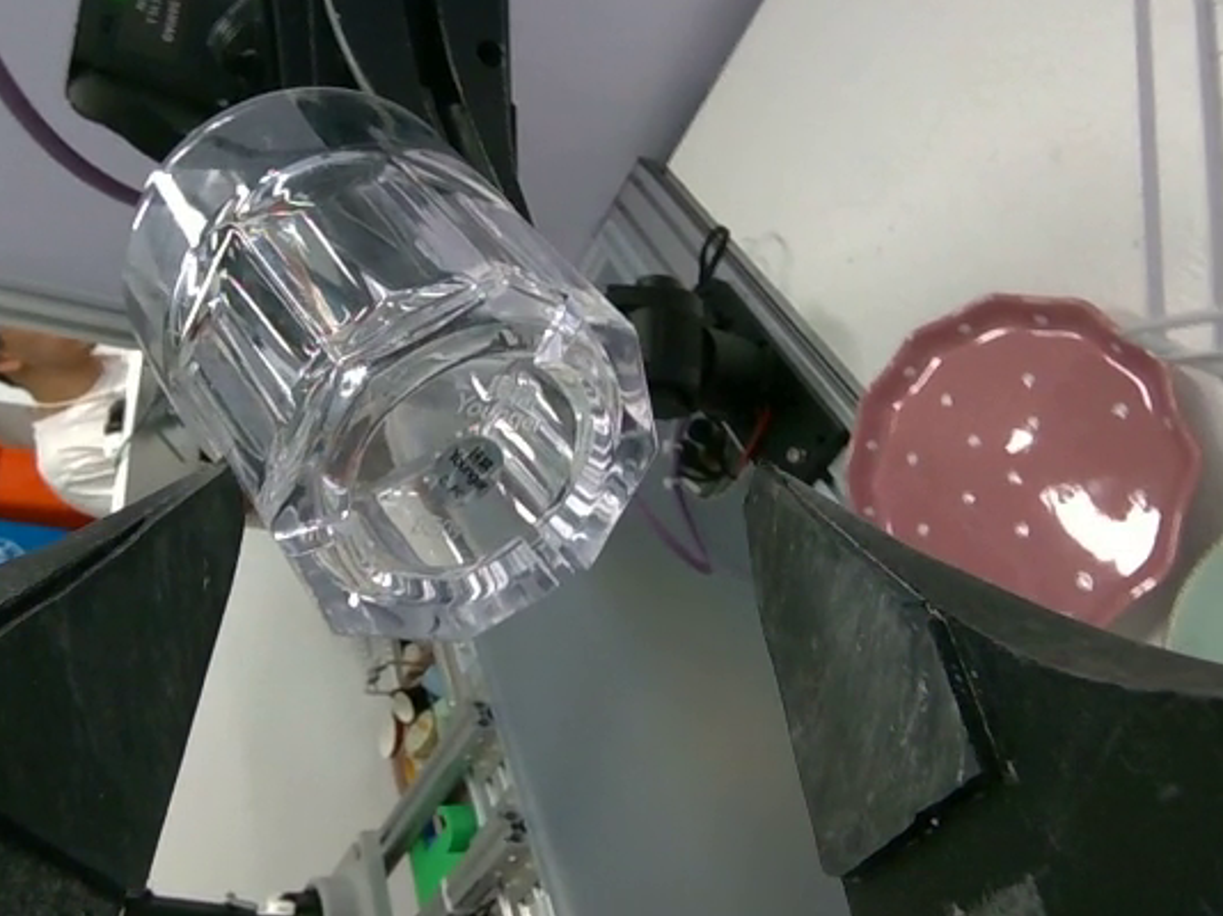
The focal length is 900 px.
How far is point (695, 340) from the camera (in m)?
0.61
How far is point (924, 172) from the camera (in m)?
0.60
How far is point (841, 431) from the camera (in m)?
0.60
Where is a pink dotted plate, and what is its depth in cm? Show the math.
Pixel: (1022, 443)
Edges: (885, 373), (1185, 509)
Size in pixels = sqrt((1185 - 885)^2 + (509 - 373)^2) = 329 px
True size ≈ 17.9 cm
Distance = focal length * true size / size in pixels = 900 * 17.9 / 329 = 49.0 cm
